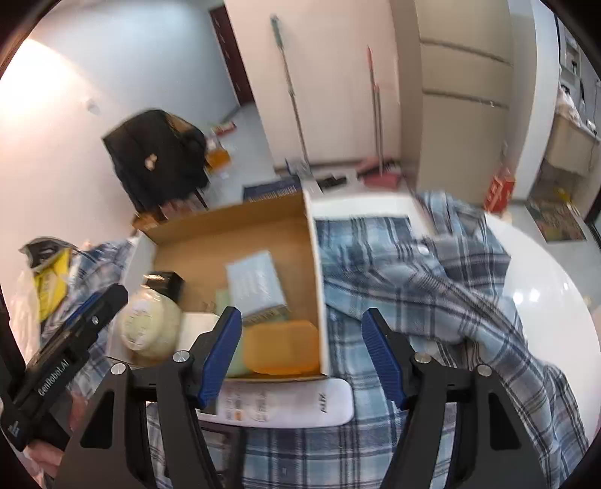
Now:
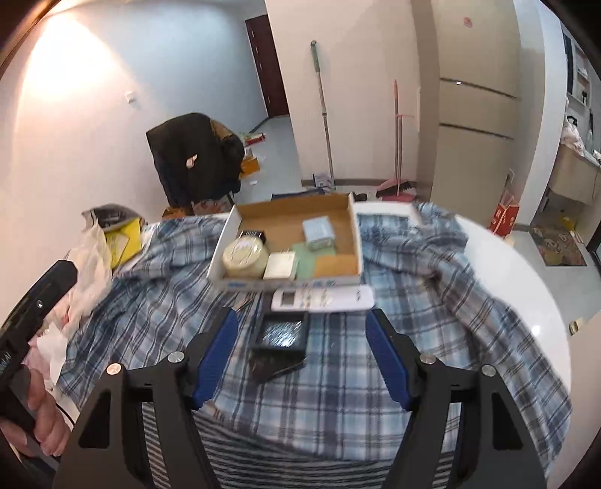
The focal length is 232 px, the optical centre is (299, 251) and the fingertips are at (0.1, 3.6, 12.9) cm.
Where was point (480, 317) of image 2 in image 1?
[526, 409]
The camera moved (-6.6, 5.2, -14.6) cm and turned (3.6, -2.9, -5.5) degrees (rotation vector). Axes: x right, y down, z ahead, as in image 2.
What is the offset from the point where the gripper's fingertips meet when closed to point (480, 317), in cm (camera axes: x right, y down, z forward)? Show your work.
In image 1: (526, 409)
Lens distortion: too large to triangulate
Estimated depth: about 22.7 cm
Right of the camera: about 23.9 cm
Down from the camera: about 8.8 cm
Offset = (right, down, depth) - fingertips = (23.9, 8.8, 22.7) - (0.1, 3.6, 12.9) = (23.8, 5.2, 9.8) cm
Would closing now pinch that exact spot? no
